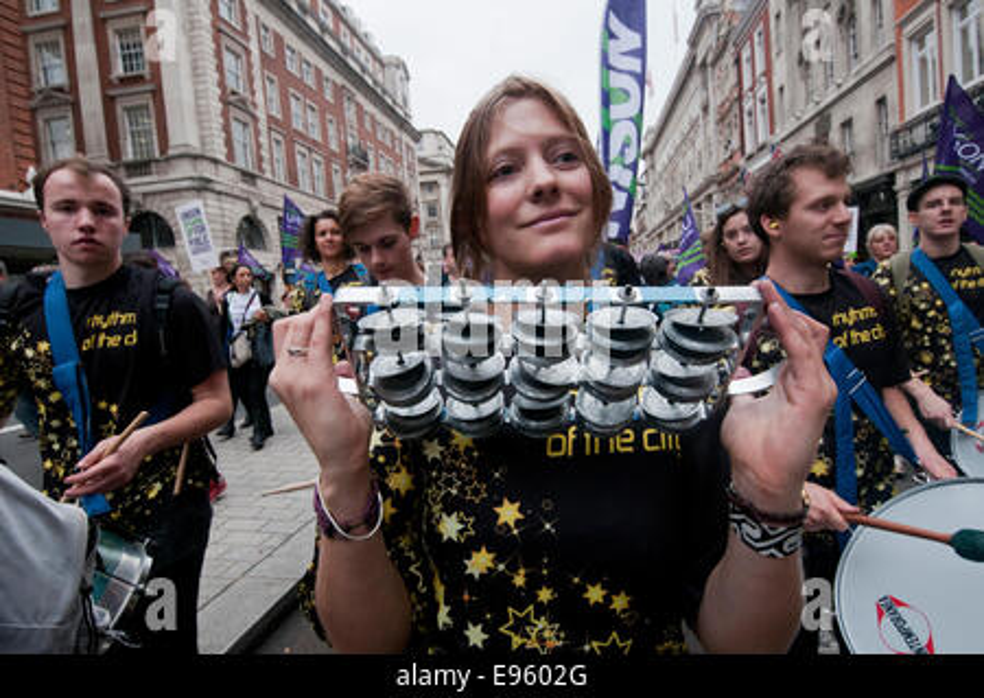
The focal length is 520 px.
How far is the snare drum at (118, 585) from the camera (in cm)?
163.5
